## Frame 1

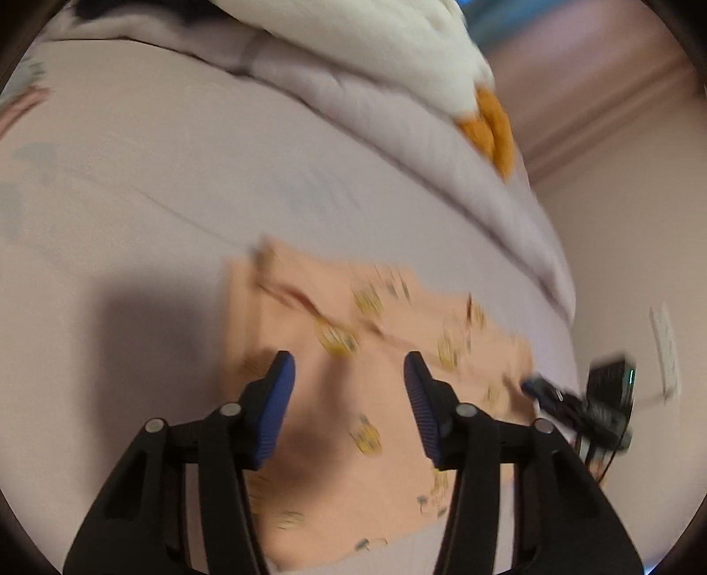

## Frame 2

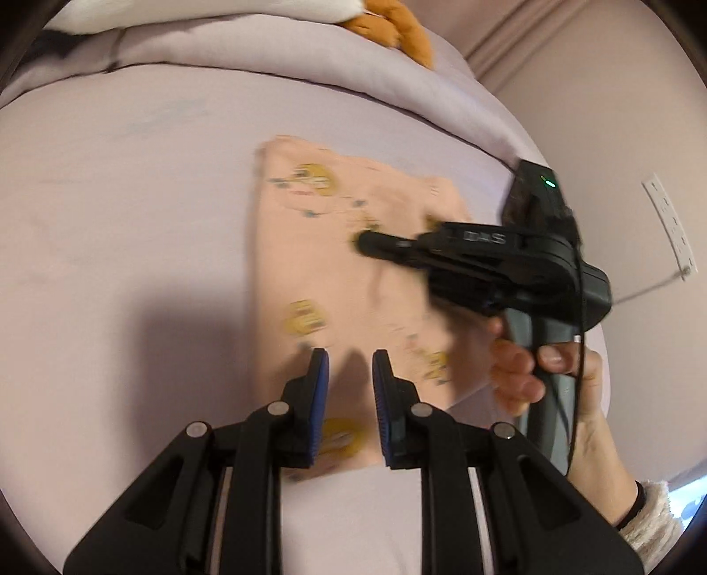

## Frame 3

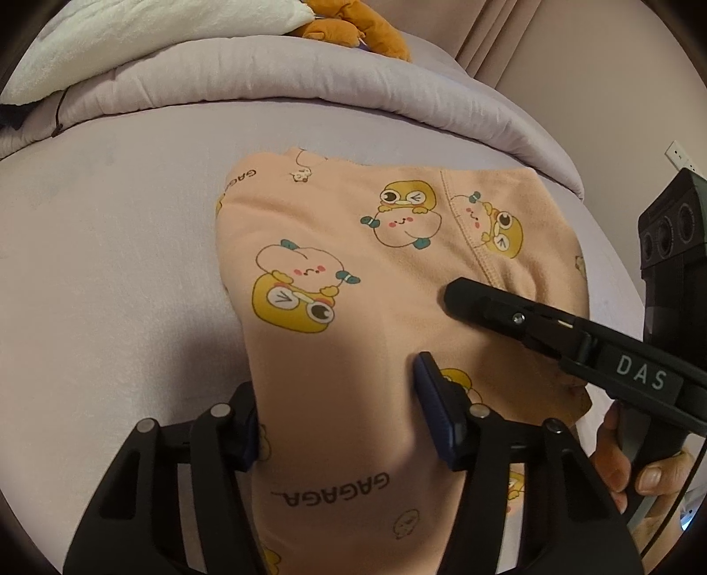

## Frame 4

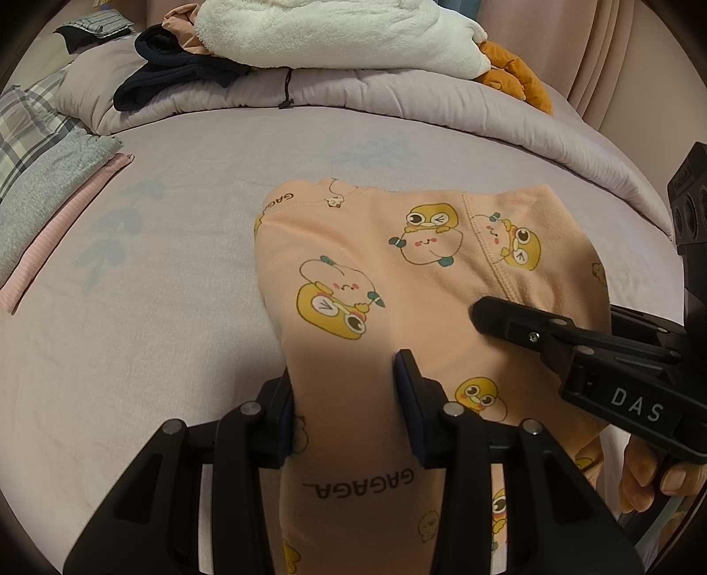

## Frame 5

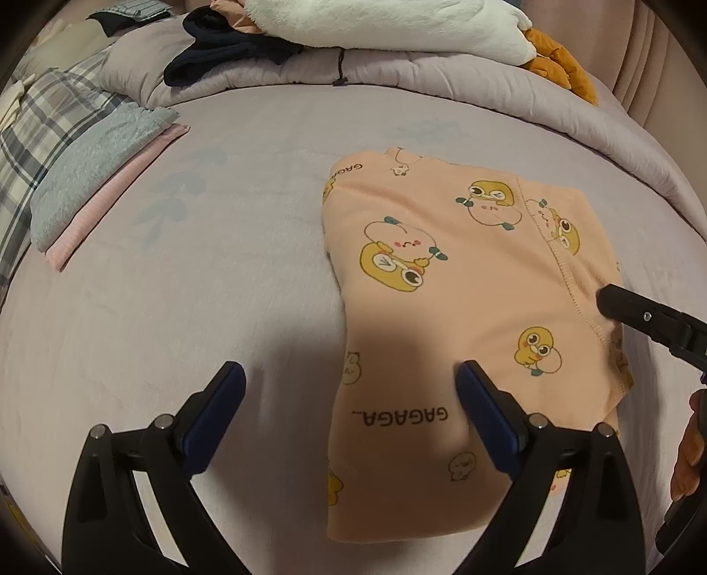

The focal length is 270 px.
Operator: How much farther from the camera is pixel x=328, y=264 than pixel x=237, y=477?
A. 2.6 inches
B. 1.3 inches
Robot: A. 2.6 inches
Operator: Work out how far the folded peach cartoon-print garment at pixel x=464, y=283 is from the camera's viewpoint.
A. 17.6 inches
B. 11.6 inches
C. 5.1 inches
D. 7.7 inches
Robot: C. 5.1 inches
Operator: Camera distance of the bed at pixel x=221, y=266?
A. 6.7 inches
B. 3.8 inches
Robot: A. 6.7 inches
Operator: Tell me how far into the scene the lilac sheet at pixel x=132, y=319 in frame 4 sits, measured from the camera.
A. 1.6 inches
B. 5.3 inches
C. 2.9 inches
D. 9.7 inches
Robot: B. 5.3 inches
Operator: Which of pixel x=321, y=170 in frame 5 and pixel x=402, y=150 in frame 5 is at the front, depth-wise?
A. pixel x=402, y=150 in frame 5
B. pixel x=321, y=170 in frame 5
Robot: A. pixel x=402, y=150 in frame 5
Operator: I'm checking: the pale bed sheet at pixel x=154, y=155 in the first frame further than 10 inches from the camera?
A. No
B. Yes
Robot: A. No
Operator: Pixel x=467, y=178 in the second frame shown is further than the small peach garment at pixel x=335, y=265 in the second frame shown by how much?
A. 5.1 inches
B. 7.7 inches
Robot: B. 7.7 inches
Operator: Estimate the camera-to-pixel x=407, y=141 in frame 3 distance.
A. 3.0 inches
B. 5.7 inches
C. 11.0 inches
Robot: C. 11.0 inches
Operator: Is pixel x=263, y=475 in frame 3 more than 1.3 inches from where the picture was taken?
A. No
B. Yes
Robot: B. Yes
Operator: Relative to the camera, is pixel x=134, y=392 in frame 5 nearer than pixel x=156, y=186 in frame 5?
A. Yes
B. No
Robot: A. Yes
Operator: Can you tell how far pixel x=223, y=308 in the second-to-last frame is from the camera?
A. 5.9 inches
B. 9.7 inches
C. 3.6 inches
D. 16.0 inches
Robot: A. 5.9 inches
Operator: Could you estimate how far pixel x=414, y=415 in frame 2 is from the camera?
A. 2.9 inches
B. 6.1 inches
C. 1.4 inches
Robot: A. 2.9 inches
